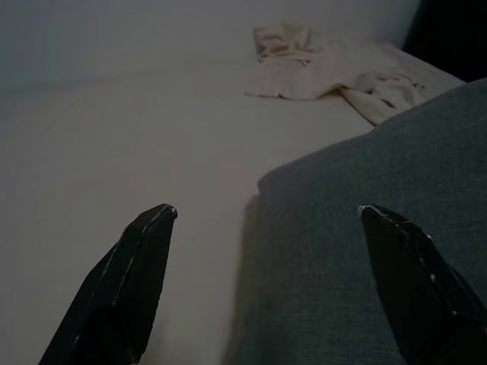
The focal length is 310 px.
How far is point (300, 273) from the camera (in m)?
0.222
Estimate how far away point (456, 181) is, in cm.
16.7
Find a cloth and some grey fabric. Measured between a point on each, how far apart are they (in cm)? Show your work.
Cloth: pixel (307, 64), depth ≈ 80.3 cm
Grey fabric: pixel (313, 311), depth ≈ 19.6 cm
Gap in the image plane ≈ 39.8 cm
Depth gap = 80.3 - 19.6 = 60.7 cm
Straight-line distance = sqrt(gap in the image plane^2 + depth gap^2) = sqrt(39.8^2 + 60.7^2) = 72.6 cm
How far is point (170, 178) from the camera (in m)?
0.476
